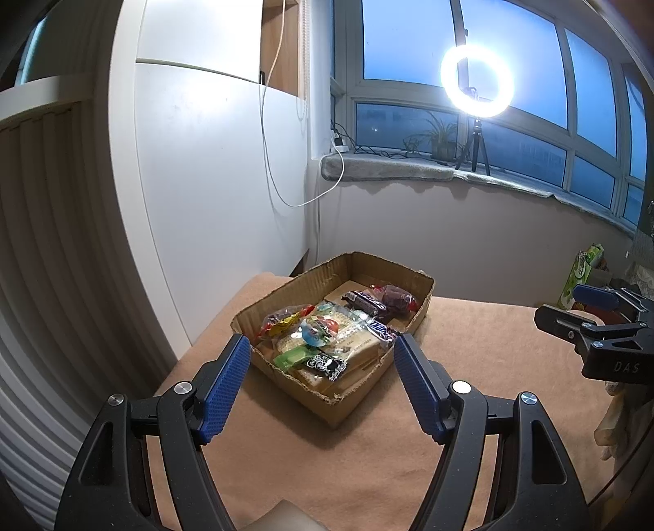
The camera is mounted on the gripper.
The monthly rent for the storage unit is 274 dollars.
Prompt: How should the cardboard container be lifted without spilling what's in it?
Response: Keep it level, supporting opposite sides

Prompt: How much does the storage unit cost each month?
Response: The storage unit costs 274 dollars each month.

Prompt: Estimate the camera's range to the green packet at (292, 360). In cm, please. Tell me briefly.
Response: 25.6 cm, roughly.

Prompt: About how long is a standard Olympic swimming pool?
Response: 50 metres

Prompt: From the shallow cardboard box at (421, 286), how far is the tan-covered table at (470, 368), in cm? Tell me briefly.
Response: It comes to 14.9 cm.

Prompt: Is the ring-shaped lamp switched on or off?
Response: Switched on

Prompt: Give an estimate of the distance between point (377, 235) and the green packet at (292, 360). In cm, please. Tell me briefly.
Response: My estimate is 64.5 cm.

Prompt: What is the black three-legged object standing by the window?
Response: It is a small tripod stand.

